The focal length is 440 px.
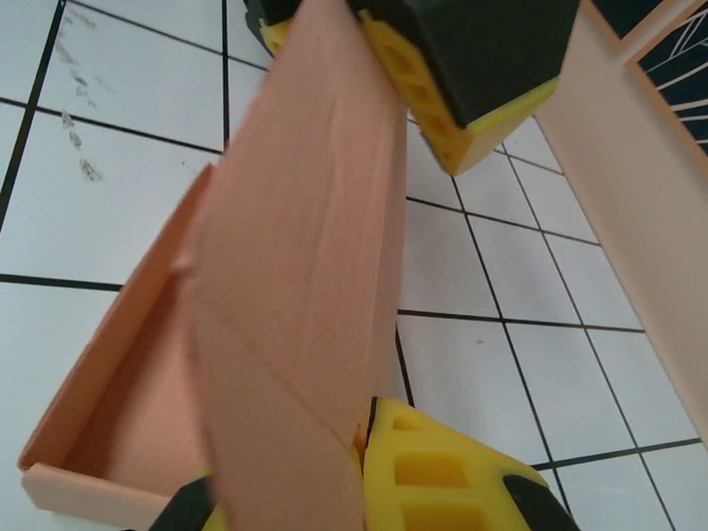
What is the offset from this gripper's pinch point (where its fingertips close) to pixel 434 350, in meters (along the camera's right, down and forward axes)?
(0.048, 0.016, 0.181)

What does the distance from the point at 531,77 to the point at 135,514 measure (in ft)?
0.594

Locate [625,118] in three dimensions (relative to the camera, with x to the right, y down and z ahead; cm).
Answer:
(31.4, -17.5, 50.0)

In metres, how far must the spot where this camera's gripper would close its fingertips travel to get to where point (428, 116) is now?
0.085

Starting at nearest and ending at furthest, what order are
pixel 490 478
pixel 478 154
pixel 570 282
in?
pixel 490 478
pixel 478 154
pixel 570 282

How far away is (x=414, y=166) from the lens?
368mm

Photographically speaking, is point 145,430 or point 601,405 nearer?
point 145,430

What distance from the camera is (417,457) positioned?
0.070 m

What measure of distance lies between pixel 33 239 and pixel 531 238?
1.218ft

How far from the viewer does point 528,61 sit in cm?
11.4

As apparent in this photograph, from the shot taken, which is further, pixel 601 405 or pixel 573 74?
pixel 573 74

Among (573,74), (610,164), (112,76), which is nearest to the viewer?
(112,76)

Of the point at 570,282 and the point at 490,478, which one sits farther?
the point at 570,282

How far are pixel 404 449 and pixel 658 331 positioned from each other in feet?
1.567

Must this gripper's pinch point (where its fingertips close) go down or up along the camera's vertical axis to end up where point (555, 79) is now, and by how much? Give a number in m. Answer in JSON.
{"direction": "up", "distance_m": 0.088}

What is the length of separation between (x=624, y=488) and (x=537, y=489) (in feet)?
1.011

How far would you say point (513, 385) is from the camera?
29.2 cm

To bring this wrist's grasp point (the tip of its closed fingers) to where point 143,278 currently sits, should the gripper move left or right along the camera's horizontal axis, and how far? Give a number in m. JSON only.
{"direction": "left", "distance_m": 0.095}

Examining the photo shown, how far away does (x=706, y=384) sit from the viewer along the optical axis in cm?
40.4

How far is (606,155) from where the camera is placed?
0.515 metres

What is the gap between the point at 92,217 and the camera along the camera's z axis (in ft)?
0.683

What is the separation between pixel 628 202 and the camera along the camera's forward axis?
0.485 m

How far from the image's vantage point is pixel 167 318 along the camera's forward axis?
0.686 feet

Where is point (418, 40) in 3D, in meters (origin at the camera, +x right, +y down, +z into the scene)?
(0.015, -0.053, 0.100)

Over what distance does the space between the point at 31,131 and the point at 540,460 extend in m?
0.339

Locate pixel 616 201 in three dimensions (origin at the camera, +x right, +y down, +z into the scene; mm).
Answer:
(302, -78, 497)

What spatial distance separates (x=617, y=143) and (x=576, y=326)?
0.269 metres
